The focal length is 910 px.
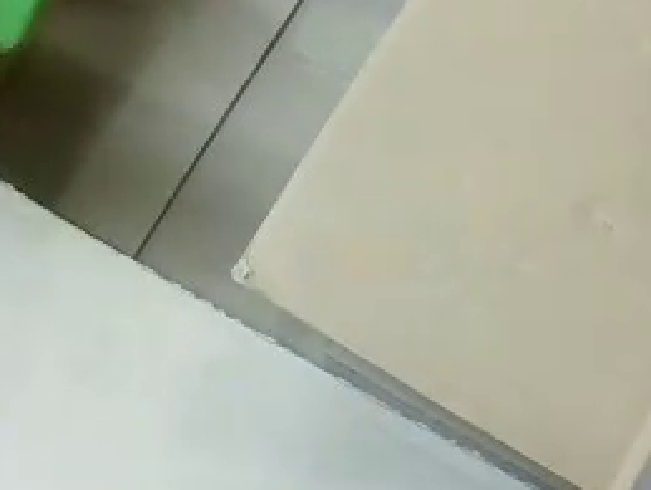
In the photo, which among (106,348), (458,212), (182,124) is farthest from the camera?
(182,124)

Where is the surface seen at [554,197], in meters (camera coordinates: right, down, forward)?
(0.062, -0.013, 0.244)

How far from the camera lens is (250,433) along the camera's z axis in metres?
0.27

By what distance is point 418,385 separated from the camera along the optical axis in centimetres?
23.5

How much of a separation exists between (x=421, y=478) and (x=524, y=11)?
0.14m

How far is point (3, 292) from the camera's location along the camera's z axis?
0.30m

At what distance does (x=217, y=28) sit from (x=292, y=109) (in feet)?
0.20

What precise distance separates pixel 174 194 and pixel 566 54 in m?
0.21

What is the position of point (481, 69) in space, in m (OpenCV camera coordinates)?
(0.043, -0.049, 0.246)

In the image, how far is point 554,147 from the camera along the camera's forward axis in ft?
0.80

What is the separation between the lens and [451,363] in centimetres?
23.6

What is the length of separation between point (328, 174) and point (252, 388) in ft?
0.24

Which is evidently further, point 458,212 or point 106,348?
point 106,348

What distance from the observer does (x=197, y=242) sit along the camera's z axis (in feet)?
1.31

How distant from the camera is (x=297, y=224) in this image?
0.24 m

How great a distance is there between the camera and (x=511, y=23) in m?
0.25

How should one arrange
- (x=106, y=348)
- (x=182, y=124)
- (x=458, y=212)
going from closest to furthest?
1. (x=458, y=212)
2. (x=106, y=348)
3. (x=182, y=124)

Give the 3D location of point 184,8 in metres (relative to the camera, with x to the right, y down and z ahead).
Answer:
(-0.070, -0.116, 0.437)

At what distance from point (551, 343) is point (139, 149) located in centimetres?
24.4

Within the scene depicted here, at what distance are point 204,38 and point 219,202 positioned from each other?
0.09 m

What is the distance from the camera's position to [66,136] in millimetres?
432

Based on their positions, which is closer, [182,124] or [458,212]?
[458,212]
